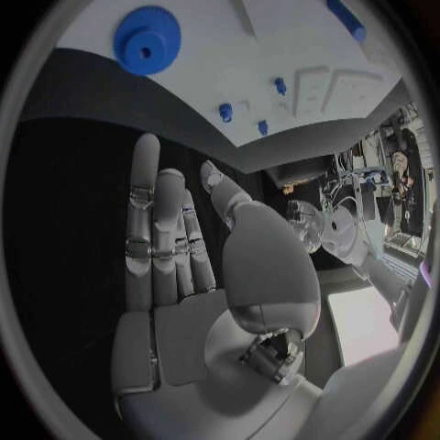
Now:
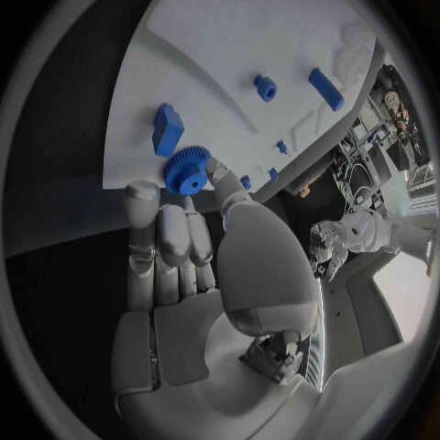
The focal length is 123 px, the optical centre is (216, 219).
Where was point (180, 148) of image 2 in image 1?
[148, 6]
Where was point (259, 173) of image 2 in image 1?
[246, 113]
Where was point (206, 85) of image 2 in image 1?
out of view
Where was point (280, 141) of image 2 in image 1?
[281, 78]
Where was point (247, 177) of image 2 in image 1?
[228, 106]
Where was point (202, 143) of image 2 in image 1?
[177, 10]
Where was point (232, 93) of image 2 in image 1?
out of view
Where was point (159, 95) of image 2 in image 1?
out of view
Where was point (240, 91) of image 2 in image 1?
out of view
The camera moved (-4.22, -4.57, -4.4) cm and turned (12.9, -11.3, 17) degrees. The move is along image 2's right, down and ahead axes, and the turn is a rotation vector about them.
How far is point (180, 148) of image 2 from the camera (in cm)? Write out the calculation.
In image 1: (148, 6)
Lens distortion: too large to triangulate
Depth ≈ 11.1 cm
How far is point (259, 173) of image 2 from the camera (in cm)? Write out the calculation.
In image 1: (246, 113)
Lens distortion: too large to triangulate
Depth ≈ 26.9 cm
